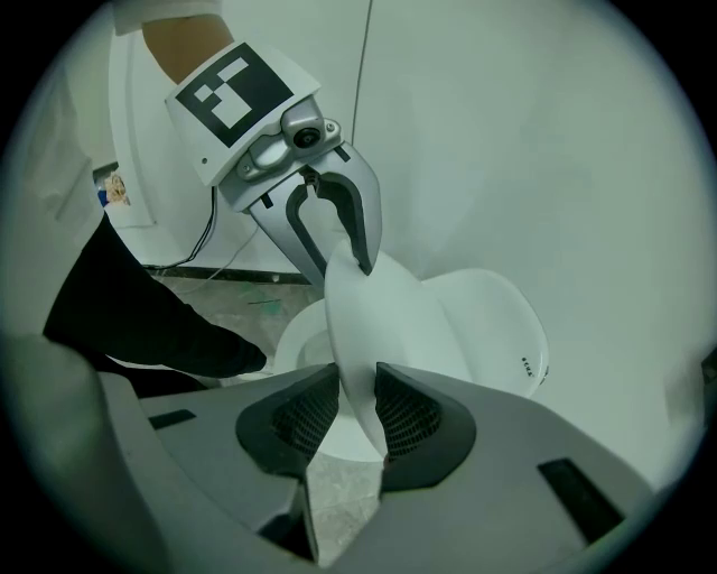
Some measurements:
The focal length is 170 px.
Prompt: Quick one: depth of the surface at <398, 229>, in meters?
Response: That's 0.738 meters.

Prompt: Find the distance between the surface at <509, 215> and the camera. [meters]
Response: It's about 0.551 meters away.

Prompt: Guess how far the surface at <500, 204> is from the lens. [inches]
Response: Approximately 22.8 inches.

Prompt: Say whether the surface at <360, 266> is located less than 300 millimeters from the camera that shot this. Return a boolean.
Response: True

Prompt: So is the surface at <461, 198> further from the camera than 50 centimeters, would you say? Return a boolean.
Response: True

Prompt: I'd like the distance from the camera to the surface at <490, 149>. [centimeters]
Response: About 46.5 centimeters.

